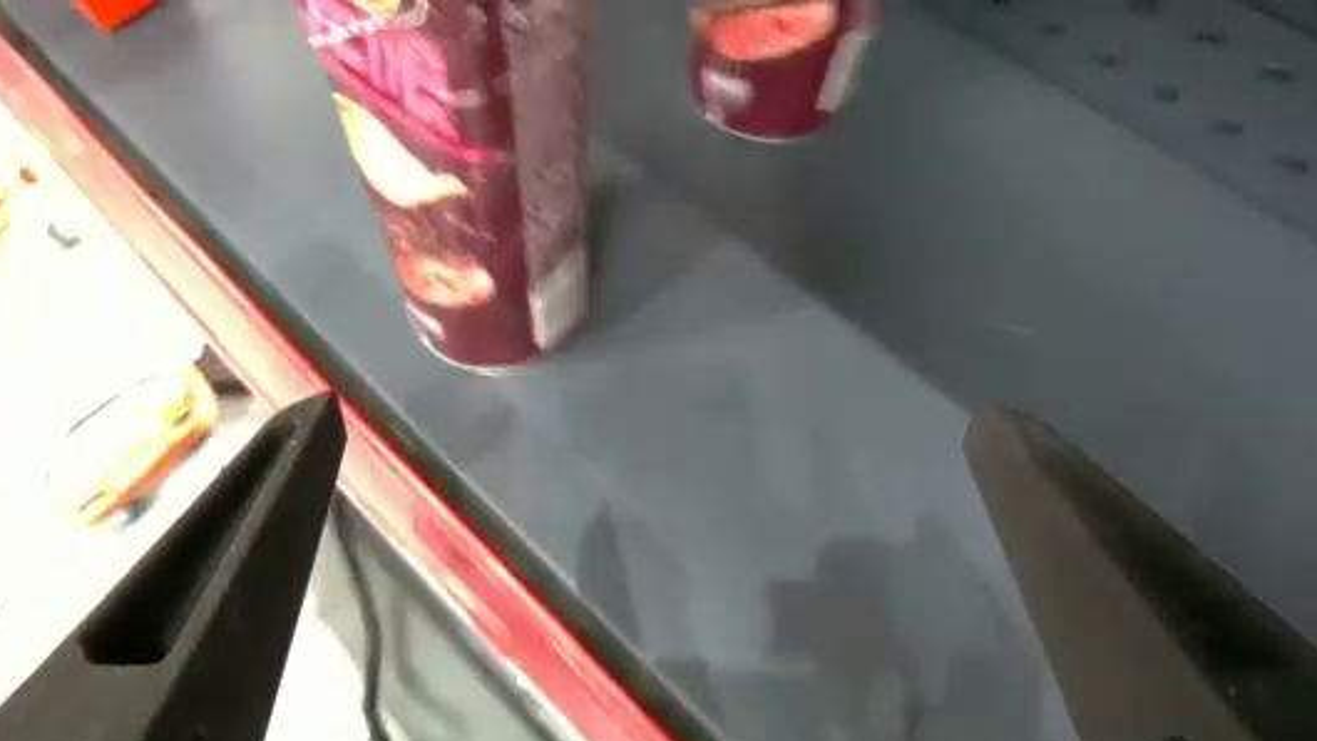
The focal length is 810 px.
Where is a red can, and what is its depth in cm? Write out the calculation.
Pixel: (781, 48)
Opposite edges: (692, 70), (856, 70)
Size in the image = 856 - 692 = 164 px
Actual size ≈ 6.7 cm
Depth = focal length · actual size / size in the image = 810 · 6.7 / 164 = 33.1 cm
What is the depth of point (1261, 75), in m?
0.360
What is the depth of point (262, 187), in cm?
33.5
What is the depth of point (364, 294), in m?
0.315
